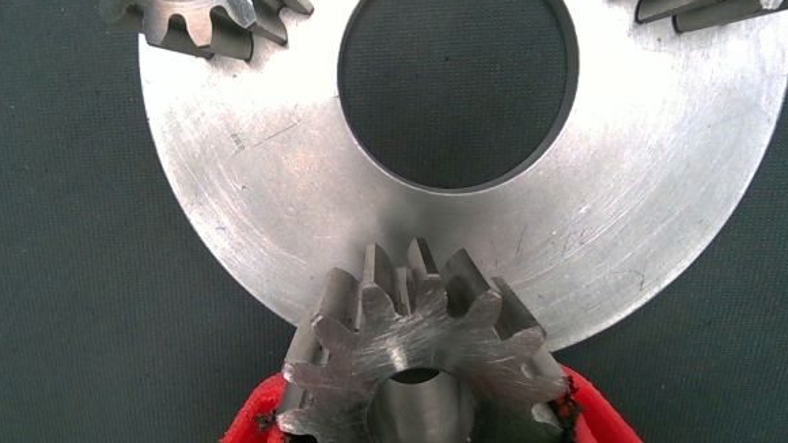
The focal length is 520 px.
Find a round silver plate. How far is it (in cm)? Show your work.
Pixel: (644, 166)
Opposite edges: (144, 92), (762, 154)
Span in the image = sqrt((762 - 144)^2 + (154 - 92)^2) = 621 px
True span: about 13.7 cm
Distance from the camera = focal length * true span / span in the image = 520 * 13.7 / 621 = 11.5 cm
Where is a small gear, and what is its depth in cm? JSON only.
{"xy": [409, 345], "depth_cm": 7.1}
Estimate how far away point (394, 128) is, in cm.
12.2
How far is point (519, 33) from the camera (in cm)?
11.5
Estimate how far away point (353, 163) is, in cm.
11.7
